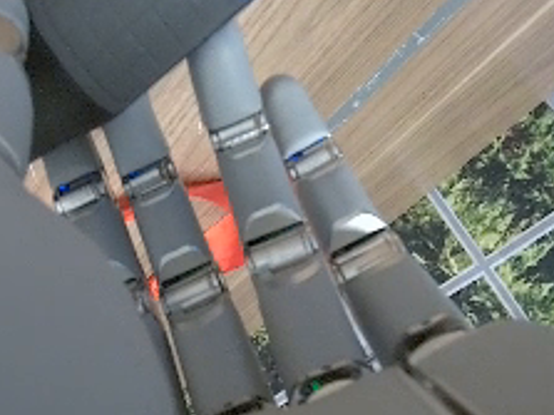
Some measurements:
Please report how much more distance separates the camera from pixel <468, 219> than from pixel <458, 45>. ~205mm
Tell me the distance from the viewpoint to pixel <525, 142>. ~570mm
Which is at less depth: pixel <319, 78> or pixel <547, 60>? pixel <319, 78>
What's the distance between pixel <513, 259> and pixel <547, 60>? ~164mm
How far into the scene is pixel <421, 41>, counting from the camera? ~349mm
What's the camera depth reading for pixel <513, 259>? ~561mm
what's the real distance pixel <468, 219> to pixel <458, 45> ~240mm
